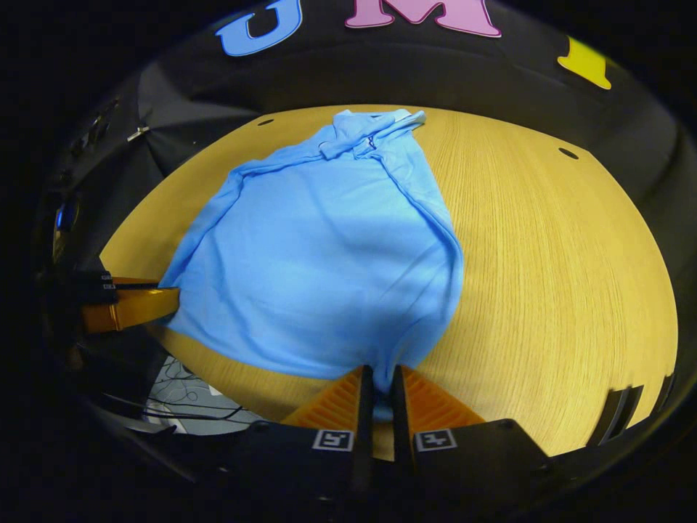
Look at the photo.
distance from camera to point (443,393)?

Approximately 92 mm.

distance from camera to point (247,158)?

Approximately 381 mm.

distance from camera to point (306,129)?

Approximately 439 mm.

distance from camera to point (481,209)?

Approximately 201 mm.

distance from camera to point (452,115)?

Approximately 439 mm.

